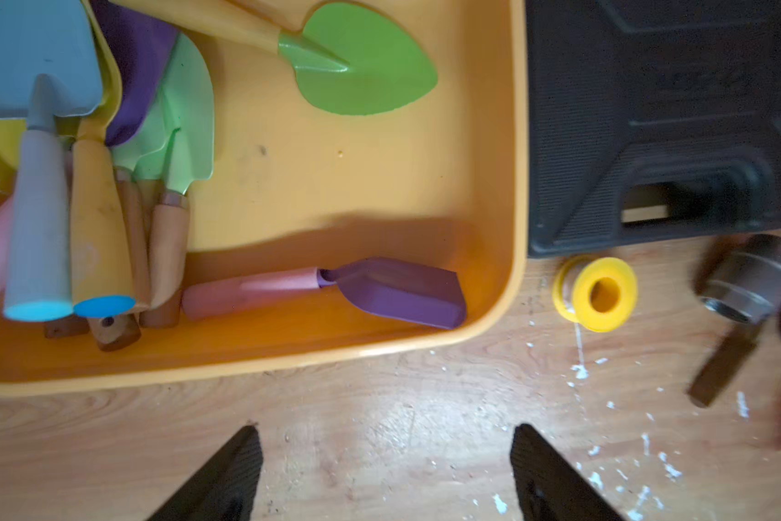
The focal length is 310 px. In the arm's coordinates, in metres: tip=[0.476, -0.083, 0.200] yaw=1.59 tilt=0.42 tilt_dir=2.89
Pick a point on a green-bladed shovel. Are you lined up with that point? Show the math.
Green-bladed shovel: at (362, 67)
Where the gripper would land: (366, 342)
Offset right in the image ≈ 0.001 m
Offset up in the image ≈ 0.174 m
Image right, in the arm's axes = (cos(yaw), sin(yaw)) = (cos(1.59), sin(1.59)) = (-0.019, 1.000)
Image up, in the arm's axes = (-sin(yaw), cos(yaw)) = (-1.000, -0.019)
Move = offset right · image right + offset up · image up = 0.001 · (-0.019, 1.000) + 0.174 · (-1.000, -0.019) = (-0.174, -0.002) m
New position = tip + move = (0.476, -0.083) + (-0.174, -0.002) = (0.302, -0.085) m
Distance to move = √((-0.174)² + (-0.002)²) = 0.174 m
Lined up (within 0.02 m)? 0.174 ≥ 0.02, so no
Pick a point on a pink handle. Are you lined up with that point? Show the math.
Pink handle: at (256, 290)
Where the gripper would land: (366, 342)
Offset right in the image ≈ -0.074 m
Offset up in the image ≈ 0.027 m
Image right, in the arm's axes = (cos(yaw), sin(yaw)) = (cos(1.59), sin(1.59)) = (-0.019, 1.000)
Image up, in the arm's axes = (-sin(yaw), cos(yaw)) = (-1.000, -0.019)
Move = offset right · image right + offset up · image up = -0.074 · (-0.019, 1.000) + 0.027 · (-1.000, -0.019) = (-0.026, -0.075) m
New position = tip + move = (0.476, -0.083) + (-0.026, -0.075) = (0.450, -0.158) m
Distance to move = √((-0.026)² + (-0.075)²) = 0.079 m
Lined up (within 0.02 m)? 0.079 ≥ 0.02, so no
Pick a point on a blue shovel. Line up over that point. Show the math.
Blue shovel: at (19, 62)
Where the gripper would land: (366, 342)
Offset right in the image ≈ -0.198 m
Offset up in the image ≈ 0.157 m
Image right, in the arm's axes = (cos(yaw), sin(yaw)) = (cos(1.59), sin(1.59)) = (-0.019, 1.000)
Image up, in the arm's axes = (-sin(yaw), cos(yaw)) = (-1.000, -0.019)
Move = offset right · image right + offset up · image up = -0.198 · (-0.019, 1.000) + 0.157 · (-1.000, -0.019) = (-0.153, -0.201) m
New position = tip + move = (0.476, -0.083) + (-0.153, -0.201) = (0.323, -0.284) m
Distance to move = √((-0.153)² + (-0.201)²) = 0.253 m
Already lined up (within 0.02 m)? 0.253 ≥ 0.02, so no
